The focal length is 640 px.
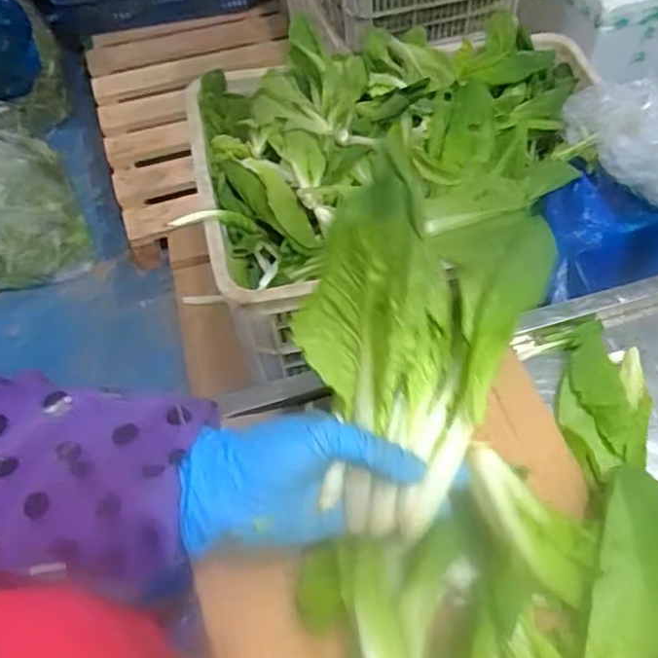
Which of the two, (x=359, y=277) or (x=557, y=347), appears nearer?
(x=359, y=277)

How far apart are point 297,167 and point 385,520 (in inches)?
20.81

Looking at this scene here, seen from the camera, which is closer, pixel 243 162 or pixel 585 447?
pixel 585 447

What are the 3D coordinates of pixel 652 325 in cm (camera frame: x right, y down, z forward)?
(29.0, -0.3, 53.4)

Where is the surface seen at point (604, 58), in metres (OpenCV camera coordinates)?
(0.642, -0.628, 1.387)

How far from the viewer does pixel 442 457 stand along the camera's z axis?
357mm

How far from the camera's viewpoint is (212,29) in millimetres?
1860

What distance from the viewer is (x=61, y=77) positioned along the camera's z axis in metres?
1.788

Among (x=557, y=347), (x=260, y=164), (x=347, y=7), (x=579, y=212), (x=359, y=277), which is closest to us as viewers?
(x=359, y=277)

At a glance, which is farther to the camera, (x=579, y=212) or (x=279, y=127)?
(x=279, y=127)

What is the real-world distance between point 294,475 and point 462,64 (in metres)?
0.731

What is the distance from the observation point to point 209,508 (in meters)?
0.347

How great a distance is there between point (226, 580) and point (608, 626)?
0.799 ft

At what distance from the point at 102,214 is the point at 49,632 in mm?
1564

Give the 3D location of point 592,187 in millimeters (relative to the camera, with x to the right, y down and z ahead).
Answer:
(329, -177, 750)

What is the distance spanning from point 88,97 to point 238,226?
3.894 feet

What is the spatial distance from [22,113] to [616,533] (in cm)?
165.8

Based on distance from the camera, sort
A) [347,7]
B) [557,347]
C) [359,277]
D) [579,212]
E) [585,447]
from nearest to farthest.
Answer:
1. [359,277]
2. [585,447]
3. [557,347]
4. [579,212]
5. [347,7]

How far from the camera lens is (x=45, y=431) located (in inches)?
13.57

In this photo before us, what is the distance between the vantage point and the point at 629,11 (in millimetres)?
1302

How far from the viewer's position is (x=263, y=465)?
347 mm

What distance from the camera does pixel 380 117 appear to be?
77.9cm

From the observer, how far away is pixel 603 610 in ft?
1.267
